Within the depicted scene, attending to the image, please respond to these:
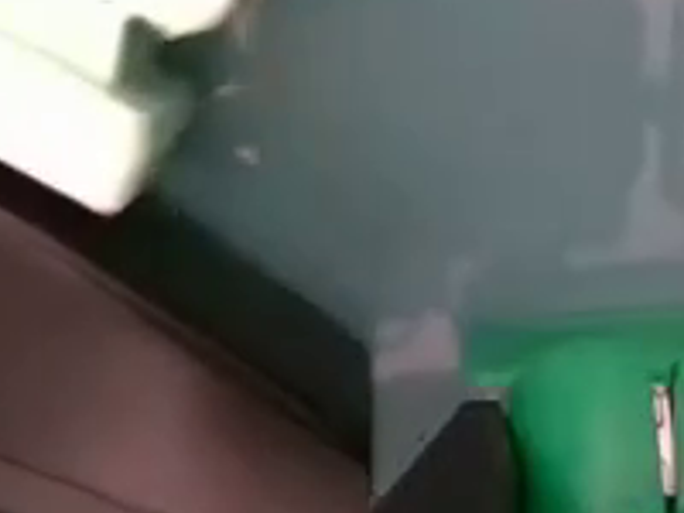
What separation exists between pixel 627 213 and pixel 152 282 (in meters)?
0.061

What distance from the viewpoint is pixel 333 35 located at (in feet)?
0.433

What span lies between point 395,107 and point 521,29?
0.018 m

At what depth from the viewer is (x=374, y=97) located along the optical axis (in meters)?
0.135

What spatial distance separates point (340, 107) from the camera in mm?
135

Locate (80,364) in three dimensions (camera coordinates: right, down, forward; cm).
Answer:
(-2.4, 1.0, 10.9)

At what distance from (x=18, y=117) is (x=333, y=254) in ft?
0.166

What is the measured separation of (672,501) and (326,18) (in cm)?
7.0

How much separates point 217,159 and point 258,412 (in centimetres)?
3.8

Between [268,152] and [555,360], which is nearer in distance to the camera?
[555,360]

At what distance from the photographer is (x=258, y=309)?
0.423ft

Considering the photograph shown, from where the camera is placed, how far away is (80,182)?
0.336ft

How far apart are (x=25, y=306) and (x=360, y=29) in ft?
0.167

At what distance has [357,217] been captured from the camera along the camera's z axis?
0.140 m

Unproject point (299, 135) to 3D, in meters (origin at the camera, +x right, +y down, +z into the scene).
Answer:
(-0.005, -0.015, 0.136)

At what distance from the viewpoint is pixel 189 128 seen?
13.7 cm

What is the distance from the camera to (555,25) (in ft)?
0.429

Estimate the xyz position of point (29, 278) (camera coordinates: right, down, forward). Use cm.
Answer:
(-2.8, 0.2, 10.7)

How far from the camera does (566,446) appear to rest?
92mm

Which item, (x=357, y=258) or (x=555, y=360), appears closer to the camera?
(x=555, y=360)
